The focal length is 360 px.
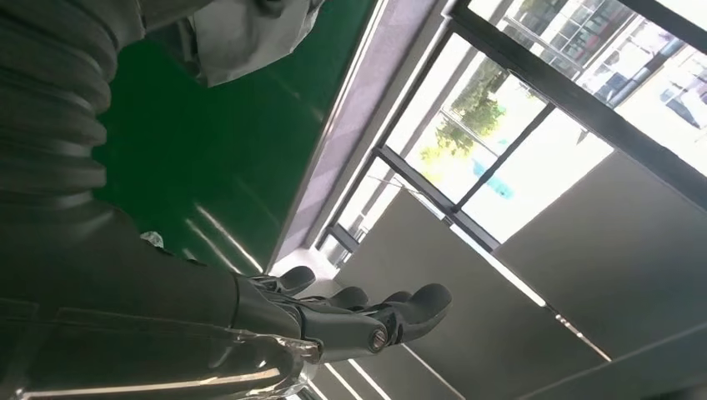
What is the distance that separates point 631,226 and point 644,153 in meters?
0.383

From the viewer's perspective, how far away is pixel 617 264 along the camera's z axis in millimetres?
1940

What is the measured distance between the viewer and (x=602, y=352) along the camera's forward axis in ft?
7.021

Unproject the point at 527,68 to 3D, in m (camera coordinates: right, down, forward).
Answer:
(0.934, -0.727, 1.902)

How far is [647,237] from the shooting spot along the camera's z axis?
1816 mm

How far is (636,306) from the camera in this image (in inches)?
76.77

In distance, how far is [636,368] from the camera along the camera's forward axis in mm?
2007

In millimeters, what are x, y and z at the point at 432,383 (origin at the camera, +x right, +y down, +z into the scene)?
(641, 1435, 2860)

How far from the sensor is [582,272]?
206.2 centimetres

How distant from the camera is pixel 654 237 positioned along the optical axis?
179.7cm

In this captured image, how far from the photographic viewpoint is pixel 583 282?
207.6cm

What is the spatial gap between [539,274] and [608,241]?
1.439 ft

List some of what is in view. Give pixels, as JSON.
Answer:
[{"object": "package", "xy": [238, 32]}]

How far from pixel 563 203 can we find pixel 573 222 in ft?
0.401

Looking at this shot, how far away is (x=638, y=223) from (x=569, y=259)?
1.302 ft
